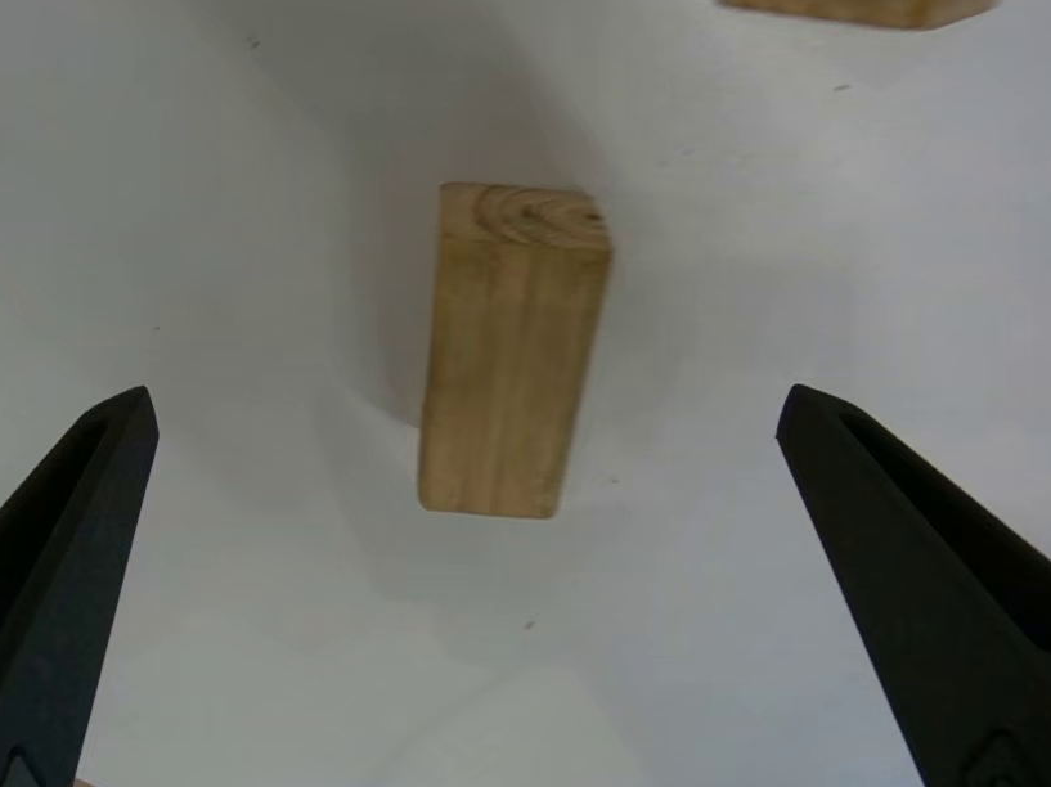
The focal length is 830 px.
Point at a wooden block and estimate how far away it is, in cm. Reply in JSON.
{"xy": [524, 237], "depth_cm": 14.1}
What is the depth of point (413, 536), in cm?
21.6
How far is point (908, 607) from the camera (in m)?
0.093
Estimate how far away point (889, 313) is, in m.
0.179
